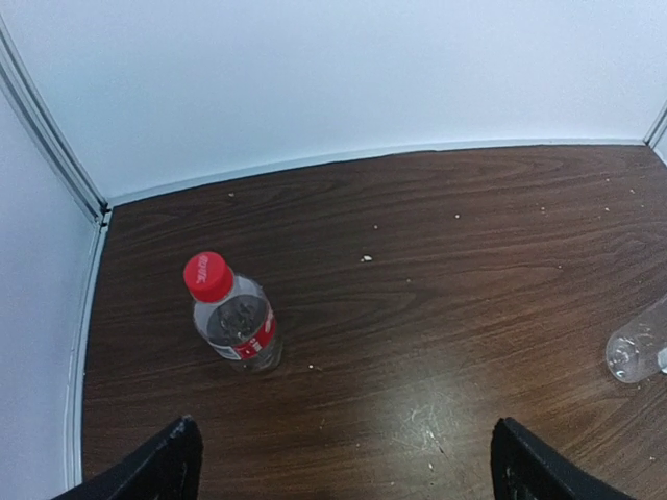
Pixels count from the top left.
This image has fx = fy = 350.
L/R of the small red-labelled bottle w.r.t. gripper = Left.
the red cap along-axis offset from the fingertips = 128 mm.
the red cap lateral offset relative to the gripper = 90 mm left.
